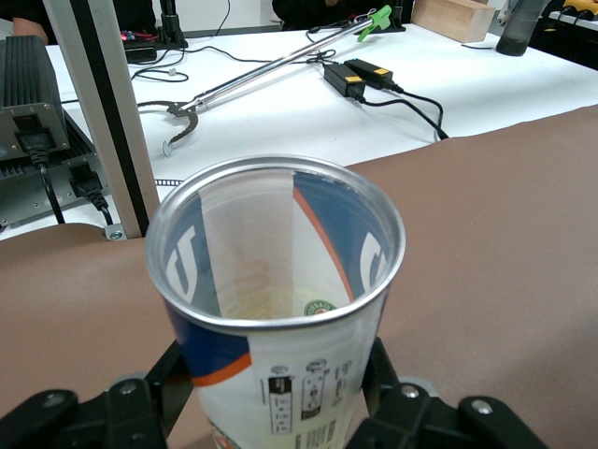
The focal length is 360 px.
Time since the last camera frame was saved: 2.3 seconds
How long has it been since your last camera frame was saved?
It has been 2.3 seconds since the last camera frame was saved.
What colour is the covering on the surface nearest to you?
The covering is brown.
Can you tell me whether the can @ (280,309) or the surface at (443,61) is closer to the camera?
The can @ (280,309)
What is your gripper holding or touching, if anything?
A clear-walled cup with printed graphics
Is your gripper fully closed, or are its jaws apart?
Its jaws are apart, on either side of an object.
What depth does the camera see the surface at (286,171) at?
153 millimeters
